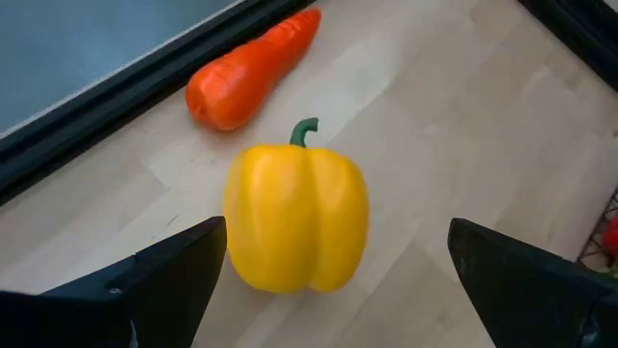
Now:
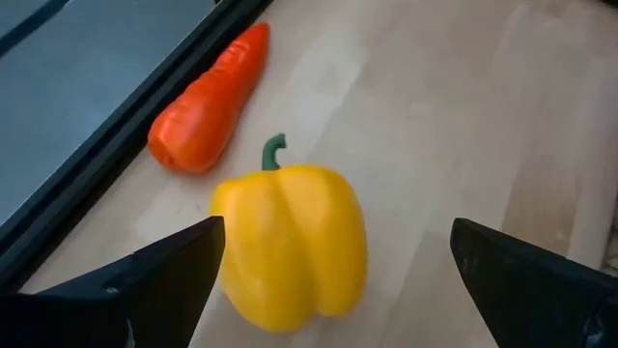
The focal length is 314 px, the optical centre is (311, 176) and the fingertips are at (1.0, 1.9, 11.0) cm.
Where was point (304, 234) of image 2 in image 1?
[321, 210]
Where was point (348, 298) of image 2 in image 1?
[337, 279]
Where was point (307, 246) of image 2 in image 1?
[320, 223]
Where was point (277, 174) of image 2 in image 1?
[308, 152]
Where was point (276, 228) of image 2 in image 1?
[297, 199]
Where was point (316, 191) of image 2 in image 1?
[338, 177]
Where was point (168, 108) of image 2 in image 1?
[214, 62]
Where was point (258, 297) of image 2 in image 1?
[262, 256]
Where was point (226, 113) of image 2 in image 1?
[264, 83]
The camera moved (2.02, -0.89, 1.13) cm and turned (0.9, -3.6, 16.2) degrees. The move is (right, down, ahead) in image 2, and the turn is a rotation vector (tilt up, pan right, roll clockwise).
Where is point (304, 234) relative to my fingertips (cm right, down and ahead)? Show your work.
In image 1: (321, 210)
Lens distortion: small
Corrected for the turn = (321, 210) rotated by (-0.9, 3.6, -16.2) degrees = (350, 208)
Disparity in x = 350 − 304 = 46 px
Pixels from centre = 350 − 311 = 39 px
Depth = (focal length × move right − pixels from centre × move ahead) / disparity = (314 × 2.02 − 39 × 1.13) / 46 = (634.28 − 44.07) / 46 = 590.21 / 46 = 12.8 cm
Right of the camera = (x − centre x) × depth / focal length = (304 − 311) × 12.8 / 314 = -0.3 cm
Down from the camera = (y − centre y) × depth / focal length = (234 − 176) × 12.8 / 314 = 2.4 cm
Offset = (right, down, depth) − fingertips = (-0.3, 2.4, 12.8) − (1.0, 1.9, 11.0) = (-1.3, 0.5, 1.8) cm
Would closing now pinch that exact spot? no
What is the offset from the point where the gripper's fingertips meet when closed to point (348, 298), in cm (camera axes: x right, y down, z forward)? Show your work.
In image 1: (337, 279)
Lens distortion: small
Corrected for the turn = (337, 279) rotated by (-0.9, 3.6, -16.2) degrees = (386, 271)
Disparity in x = 386 − 348 = 38 px
Pixels from centre = 386 − 311 = 75 px
Depth = (focal length × move right − pixels from centre × move ahead) / disparity = (314 × 2.02 − 75 × 1.13) / 38 = (634.28 − 84.75) / 38 = 549.53 / 38 = 14.5 cm
Right of the camera = (x − centre x) × depth / focal length = (348 − 311) × 14.5 / 314 = 1.7 cm
Down from the camera = (y − centre y) × depth / focal length = (298 − 176) × 14.5 / 314 = 5.6 cm
Offset = (right, down, depth) − fingertips = (1.7, 5.6, 14.5) − (1.0, 1.9, 11.0) = (0.7, 3.7, 3.5) cm
Would closing now pinch that exact spot? no
